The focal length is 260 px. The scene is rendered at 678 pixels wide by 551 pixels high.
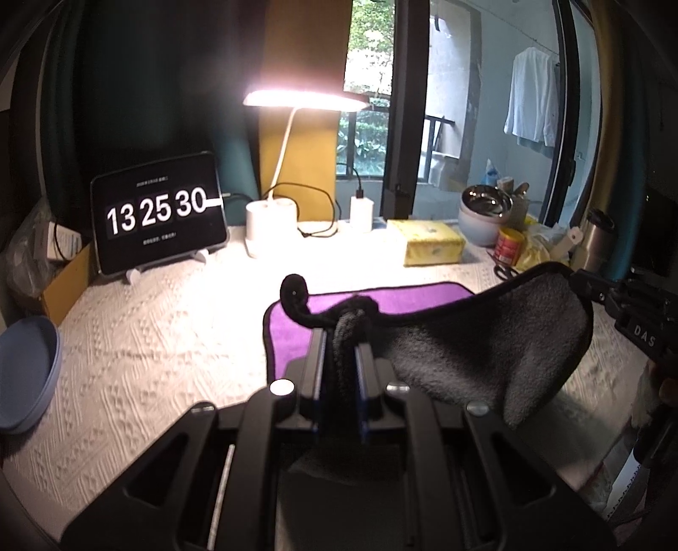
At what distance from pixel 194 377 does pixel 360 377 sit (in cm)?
21.3

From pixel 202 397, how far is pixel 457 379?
216 mm

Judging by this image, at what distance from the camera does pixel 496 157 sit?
6.514 feet

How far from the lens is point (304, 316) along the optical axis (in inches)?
5.35

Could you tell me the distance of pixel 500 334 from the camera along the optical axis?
16.3cm

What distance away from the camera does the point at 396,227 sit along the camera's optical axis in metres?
0.440

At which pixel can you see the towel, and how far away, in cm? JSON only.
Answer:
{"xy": [479, 339], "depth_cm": 15.8}

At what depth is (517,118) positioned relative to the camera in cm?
127.8

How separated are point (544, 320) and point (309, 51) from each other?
0.476 m

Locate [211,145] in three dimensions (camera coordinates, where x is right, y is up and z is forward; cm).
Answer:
(-23.0, 23.6, 39.4)

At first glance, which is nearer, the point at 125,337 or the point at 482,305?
the point at 482,305

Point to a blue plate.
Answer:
[25, 373]

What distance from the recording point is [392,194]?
0.485 metres

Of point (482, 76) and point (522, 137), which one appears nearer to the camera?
point (522, 137)

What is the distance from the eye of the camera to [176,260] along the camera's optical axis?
15.74 inches

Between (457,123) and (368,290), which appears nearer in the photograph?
(368,290)

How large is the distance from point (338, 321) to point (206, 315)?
0.236m

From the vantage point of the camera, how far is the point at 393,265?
430 millimetres

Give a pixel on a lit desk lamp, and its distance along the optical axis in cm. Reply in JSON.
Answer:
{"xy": [271, 224], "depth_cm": 43.9}

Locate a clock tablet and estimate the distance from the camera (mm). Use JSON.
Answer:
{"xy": [156, 216], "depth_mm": 359}

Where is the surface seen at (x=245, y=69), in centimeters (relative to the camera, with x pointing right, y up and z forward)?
(-15.2, 33.8, 30.9)
